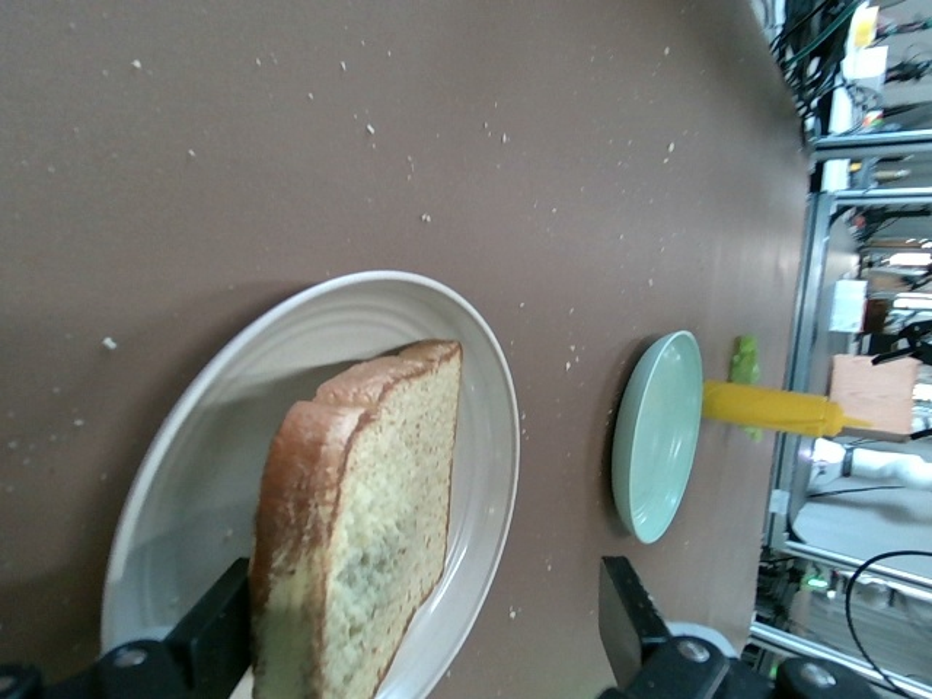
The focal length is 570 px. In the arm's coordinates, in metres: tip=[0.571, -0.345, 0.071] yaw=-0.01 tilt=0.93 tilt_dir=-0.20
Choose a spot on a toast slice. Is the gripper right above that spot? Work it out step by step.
Toast slice: at (358, 539)
Going straight down, the gripper lands at: (383, 545)
Offset right in the picture ≈ -0.015 m
Offset up in the picture ≈ 0.012 m
Picture right, in the arm's axes = (cos(yaw), sin(yaw)) = (cos(-0.01), sin(-0.01)) = (1.000, -0.010)
Picture up, in the arm's axes = (-sin(yaw), cos(yaw)) = (0.010, 1.000)
Move = offset right · picture right + offset up · picture up = -0.015 · (1.000, -0.010) + 0.012 · (0.010, 1.000) = (-0.015, 0.012) m
Goal = tip + move = (0.571, -0.345) + (-0.015, 0.012) = (0.556, -0.333) m
Length of the move = √((-0.015)² + 0.012²) = 0.019 m
Lined up (within 0.02 m)? 0.019 < 0.02, so yes
